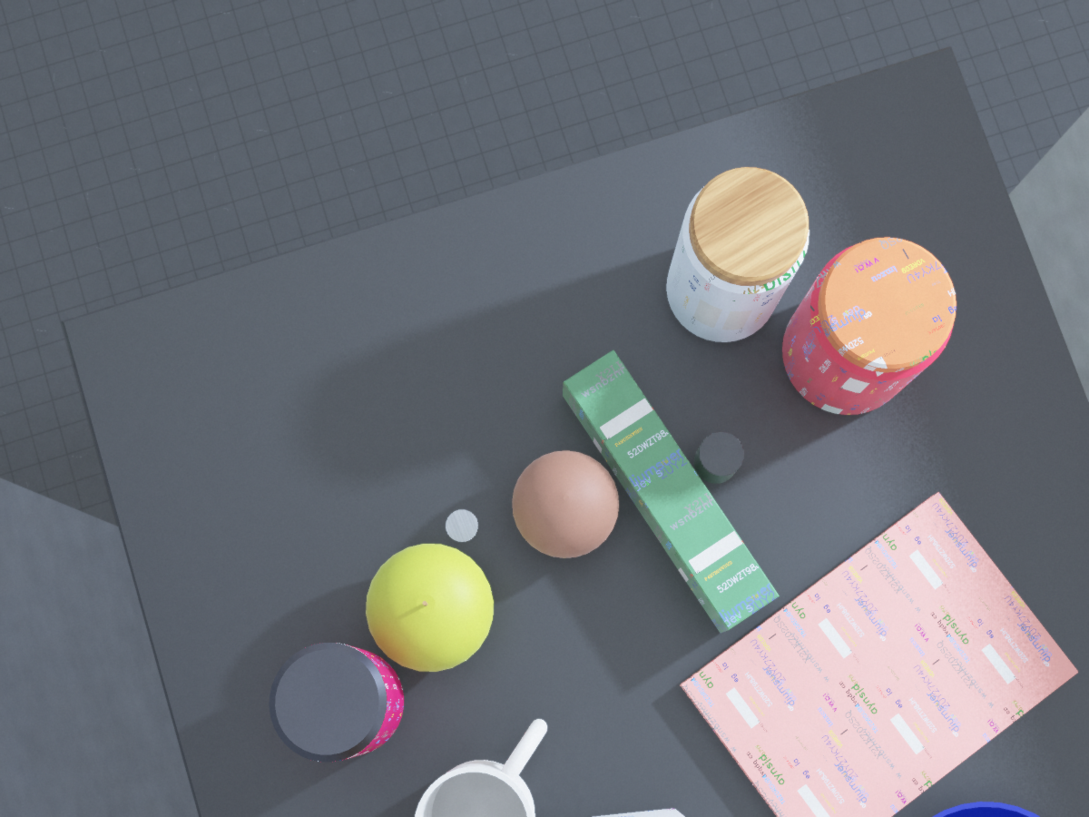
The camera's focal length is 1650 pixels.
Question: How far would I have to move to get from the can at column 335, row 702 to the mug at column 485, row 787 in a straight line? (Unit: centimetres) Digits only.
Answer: 15.2

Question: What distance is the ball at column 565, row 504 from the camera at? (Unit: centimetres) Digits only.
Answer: 99.4

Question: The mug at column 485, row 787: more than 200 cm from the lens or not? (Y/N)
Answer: N.

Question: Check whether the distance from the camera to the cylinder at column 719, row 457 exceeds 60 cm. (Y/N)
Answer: Y.

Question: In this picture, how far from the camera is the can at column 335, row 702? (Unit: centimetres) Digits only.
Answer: 91.9

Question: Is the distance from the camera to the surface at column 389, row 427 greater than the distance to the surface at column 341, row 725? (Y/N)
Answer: Y.

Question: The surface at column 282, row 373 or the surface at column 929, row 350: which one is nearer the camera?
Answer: surface at column 929, row 350

